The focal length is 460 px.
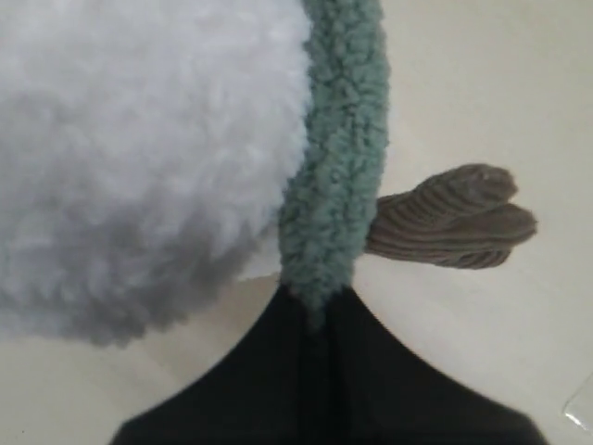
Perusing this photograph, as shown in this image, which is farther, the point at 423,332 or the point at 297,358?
the point at 423,332

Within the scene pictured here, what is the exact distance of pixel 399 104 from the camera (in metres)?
0.25

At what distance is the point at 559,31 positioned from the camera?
0.856ft

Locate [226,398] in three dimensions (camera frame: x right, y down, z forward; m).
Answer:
(-0.009, 0.027, 0.063)

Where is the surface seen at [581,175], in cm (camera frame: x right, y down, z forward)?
(15.4, -1.5, 24.8)

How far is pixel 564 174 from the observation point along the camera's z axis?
0.25 meters

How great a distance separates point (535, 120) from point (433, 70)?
6.2 centimetres

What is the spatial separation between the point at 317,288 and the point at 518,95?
0.20 metres

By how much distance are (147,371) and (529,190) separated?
0.715 ft

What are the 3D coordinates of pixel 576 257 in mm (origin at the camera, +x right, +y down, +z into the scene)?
(147, 28, 241)

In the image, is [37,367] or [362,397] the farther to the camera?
[37,367]

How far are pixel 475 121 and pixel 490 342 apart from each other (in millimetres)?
116

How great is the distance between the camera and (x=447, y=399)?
6.1cm

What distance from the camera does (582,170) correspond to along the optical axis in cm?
24.8

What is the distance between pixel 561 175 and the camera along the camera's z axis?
0.25 meters

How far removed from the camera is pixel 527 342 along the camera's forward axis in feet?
0.77

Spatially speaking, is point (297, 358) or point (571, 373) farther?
point (571, 373)

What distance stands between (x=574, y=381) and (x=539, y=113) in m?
0.14

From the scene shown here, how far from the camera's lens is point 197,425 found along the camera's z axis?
5.4 centimetres

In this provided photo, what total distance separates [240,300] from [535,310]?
0.496 feet

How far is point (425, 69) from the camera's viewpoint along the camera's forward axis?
0.26 metres
